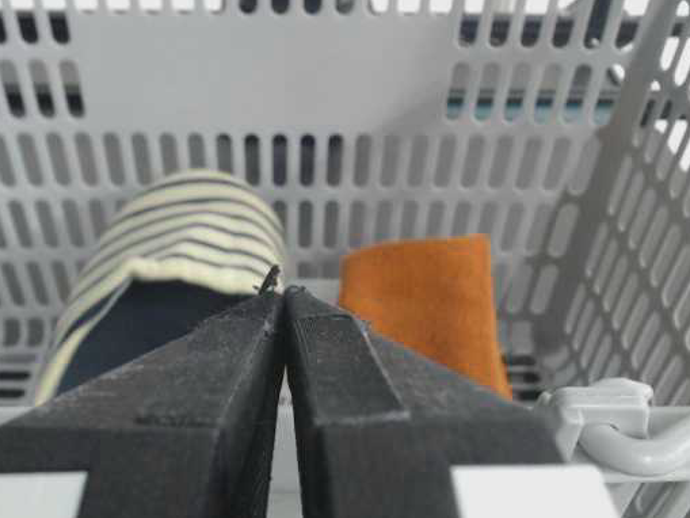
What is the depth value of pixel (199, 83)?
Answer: approx. 45.7cm
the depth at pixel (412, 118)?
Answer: approx. 48.2cm
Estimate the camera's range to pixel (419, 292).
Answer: approx. 43.3cm
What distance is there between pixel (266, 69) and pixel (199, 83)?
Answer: approx. 3.6cm
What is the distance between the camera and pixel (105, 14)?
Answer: approx. 42.8cm
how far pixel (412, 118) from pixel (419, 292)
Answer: approx. 10.6cm
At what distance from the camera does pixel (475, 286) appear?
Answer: approx. 43.0cm
